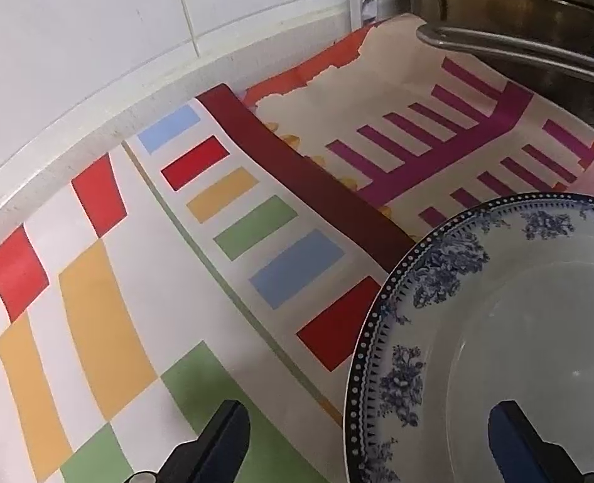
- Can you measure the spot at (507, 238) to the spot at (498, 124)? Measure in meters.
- Around 0.110 m.
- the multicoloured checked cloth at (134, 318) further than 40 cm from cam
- No
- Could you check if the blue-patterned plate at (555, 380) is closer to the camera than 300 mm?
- Yes
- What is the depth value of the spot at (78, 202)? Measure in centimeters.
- I'd estimate 22.6 cm.
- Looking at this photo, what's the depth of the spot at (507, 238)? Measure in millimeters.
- Looks like 156 mm.
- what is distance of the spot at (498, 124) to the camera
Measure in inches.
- Maybe 8.8 in.
